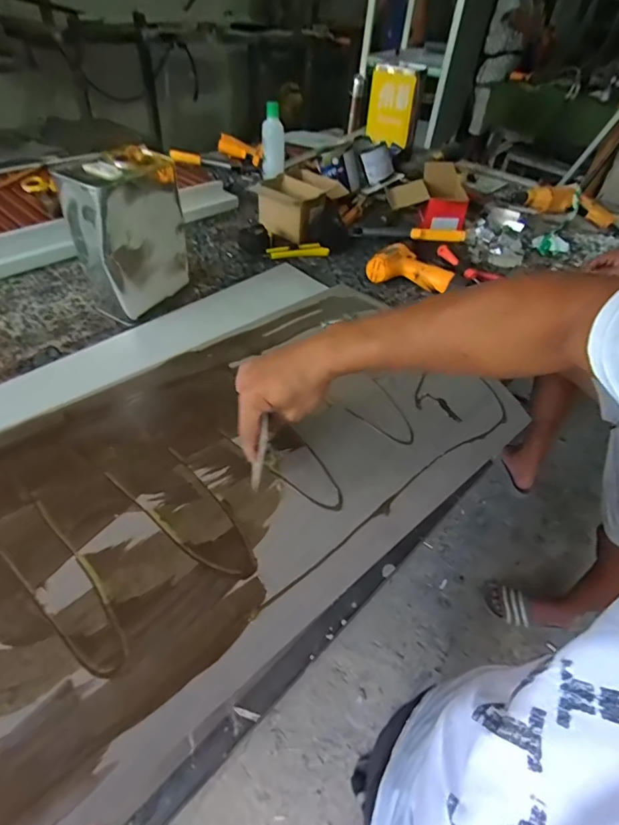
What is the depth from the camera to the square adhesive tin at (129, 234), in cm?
72.5
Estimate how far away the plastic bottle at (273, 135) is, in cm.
110.3
